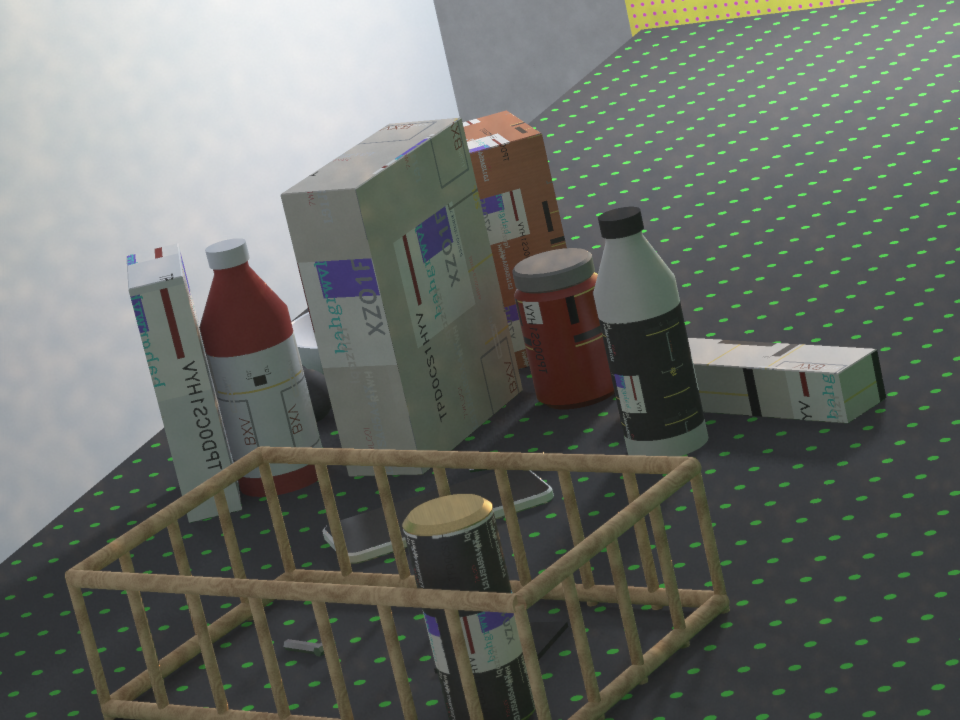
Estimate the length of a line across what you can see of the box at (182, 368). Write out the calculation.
Actual span ≈ 4.1 cm
Endpoints: (151, 376), (207, 362)
Span in the image = √((207 - 151)² + (376 - 362)²) = 58 px
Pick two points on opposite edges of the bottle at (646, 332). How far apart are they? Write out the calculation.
Actual span ≈ 5.7 cm
Endpoints: (604, 341), (684, 324)
Span in the image = √((684 - 604)² + (341 - 324)²) = 82 px
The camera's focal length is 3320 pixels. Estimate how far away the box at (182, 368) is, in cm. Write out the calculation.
Distance from the camera = focal length · actual span / span in the image = 3320 · 4.1 / 58 = 234.7 cm
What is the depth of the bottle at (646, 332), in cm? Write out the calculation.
Distance from the camera = focal length · actual span / span in the image = 3320 · 5.7 / 82 = 230.8 cm
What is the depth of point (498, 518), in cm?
226.6
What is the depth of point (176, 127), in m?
3.169
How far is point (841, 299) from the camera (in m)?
2.559
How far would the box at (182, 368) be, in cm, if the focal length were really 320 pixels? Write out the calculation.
Distance from the camera = focal length · actual span / span in the image = 320 · 4.1 / 58 = 22.6 cm
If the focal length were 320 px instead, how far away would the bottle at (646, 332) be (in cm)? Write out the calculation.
Distance from the camera = focal length · actual span / span in the image = 320 · 5.7 / 82 = 22.2 cm
